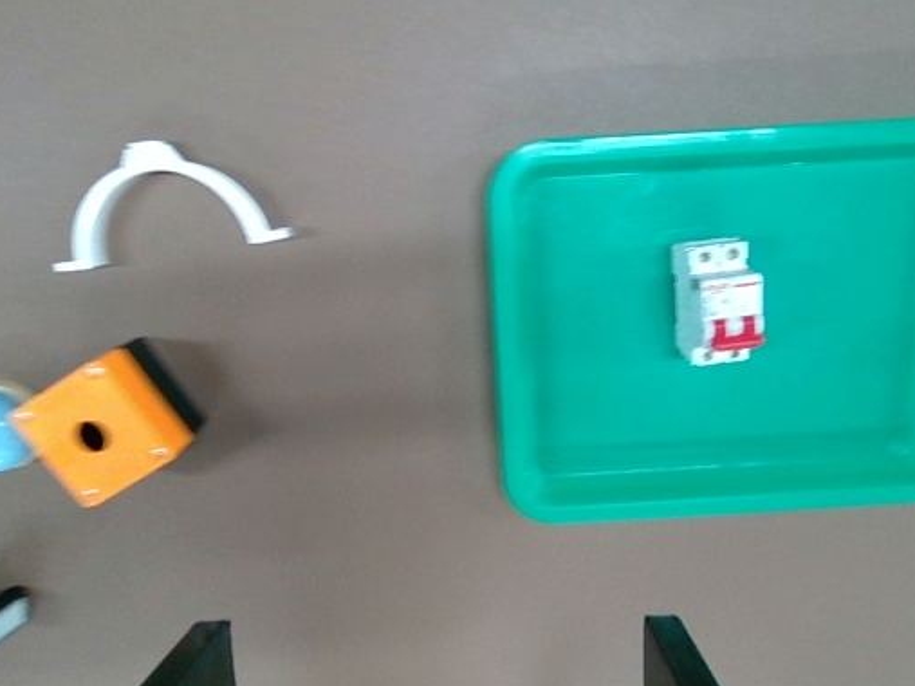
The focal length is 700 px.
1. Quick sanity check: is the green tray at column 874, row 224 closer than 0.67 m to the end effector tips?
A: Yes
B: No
A
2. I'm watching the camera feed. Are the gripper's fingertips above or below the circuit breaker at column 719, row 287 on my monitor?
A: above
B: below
B
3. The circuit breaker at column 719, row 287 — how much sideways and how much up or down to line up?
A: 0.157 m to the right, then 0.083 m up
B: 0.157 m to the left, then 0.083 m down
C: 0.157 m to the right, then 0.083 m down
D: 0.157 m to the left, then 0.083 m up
A
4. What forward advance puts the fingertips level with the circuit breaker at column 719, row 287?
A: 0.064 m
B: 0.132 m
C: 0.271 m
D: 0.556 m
C
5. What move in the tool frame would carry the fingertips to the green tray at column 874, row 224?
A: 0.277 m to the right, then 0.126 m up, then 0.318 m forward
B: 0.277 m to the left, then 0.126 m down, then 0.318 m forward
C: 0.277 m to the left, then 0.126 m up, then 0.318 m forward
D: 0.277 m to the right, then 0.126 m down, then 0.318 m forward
A
